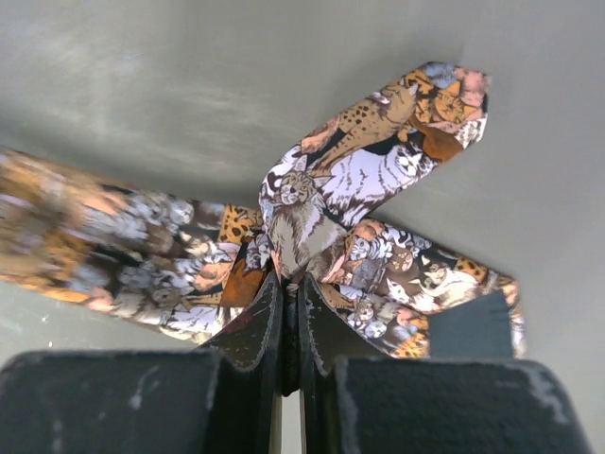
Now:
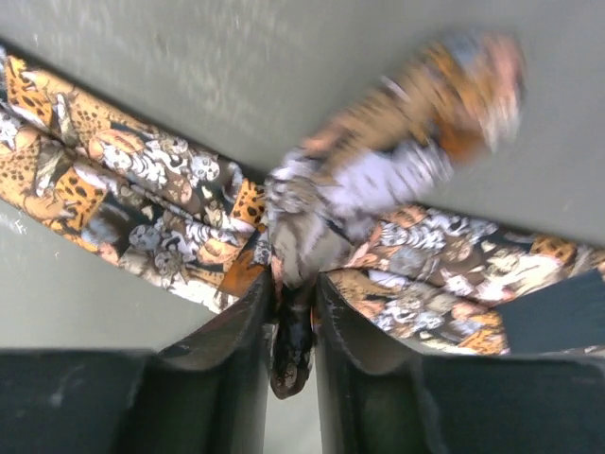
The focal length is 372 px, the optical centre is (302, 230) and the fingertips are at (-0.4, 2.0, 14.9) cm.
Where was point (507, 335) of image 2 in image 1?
[430, 342]
